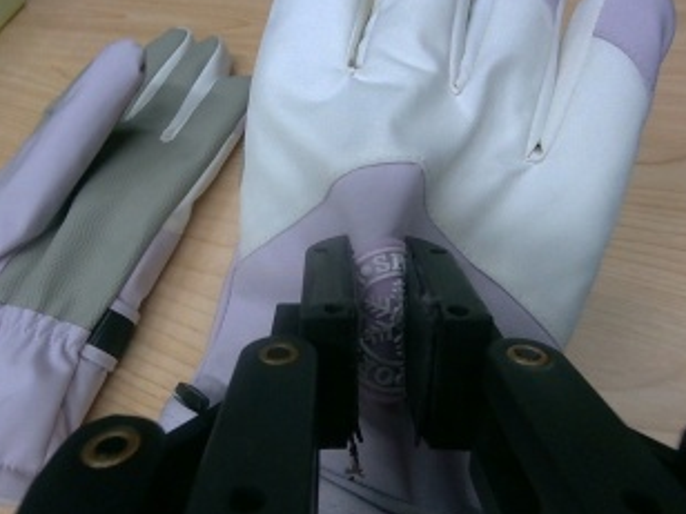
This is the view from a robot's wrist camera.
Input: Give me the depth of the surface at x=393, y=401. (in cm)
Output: I'd say 9.3 centimetres.
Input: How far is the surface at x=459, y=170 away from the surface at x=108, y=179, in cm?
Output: Looks like 16.5 centimetres.
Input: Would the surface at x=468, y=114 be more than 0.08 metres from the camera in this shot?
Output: yep
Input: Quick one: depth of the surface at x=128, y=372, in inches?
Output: Looks like 7.9 inches.
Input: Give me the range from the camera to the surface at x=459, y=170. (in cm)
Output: 12.4 centimetres.
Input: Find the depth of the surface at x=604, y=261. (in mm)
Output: Approximately 198 millimetres.
